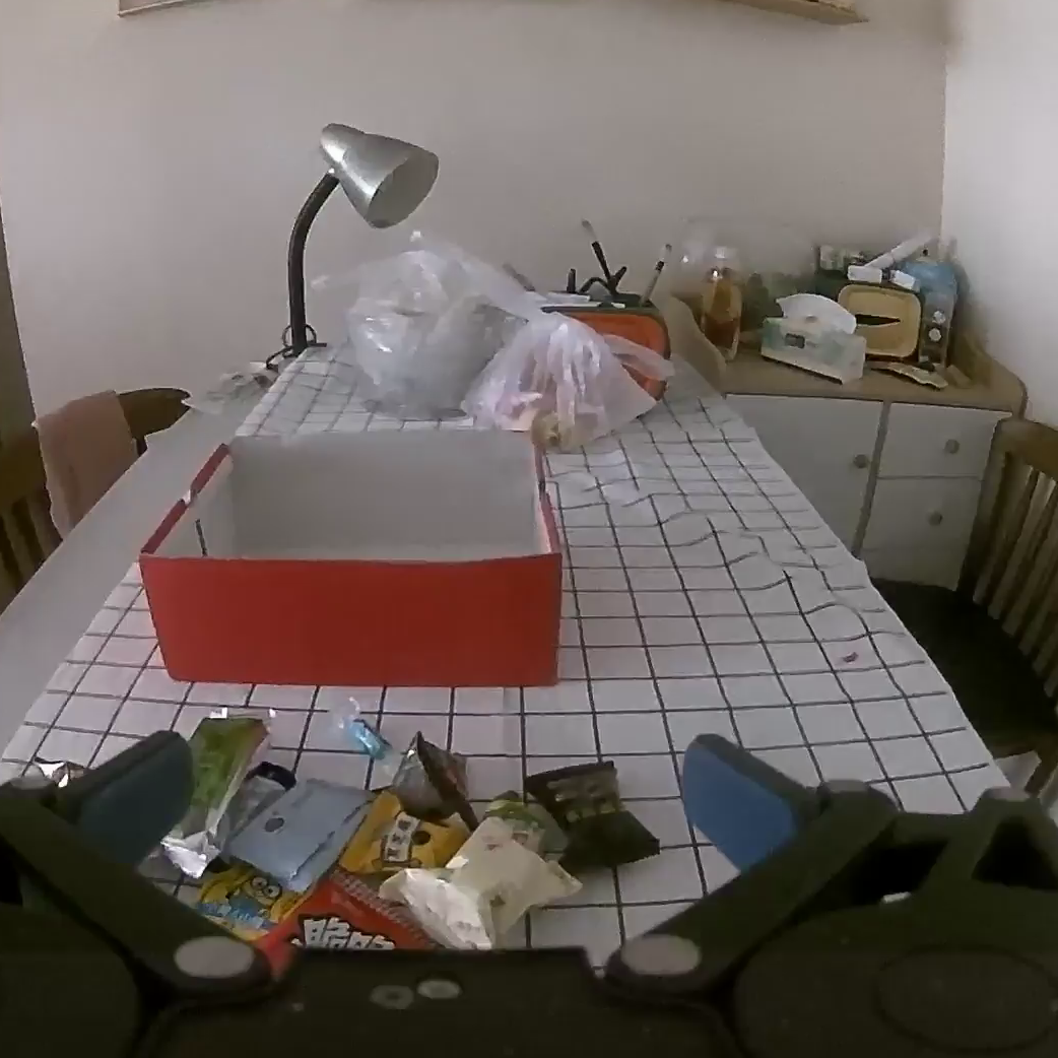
Grasp planning: width of the red box at (313, 602)?
=> roughly 27.3 cm
How far does the dark packet at (584, 795) sit from the red box at (313, 602)?
=> They're about 21.1 cm apart.
Tell me which of the dark packet at (584, 795) and the red box at (313, 602) is more distant from the lens.
=> It's the red box.
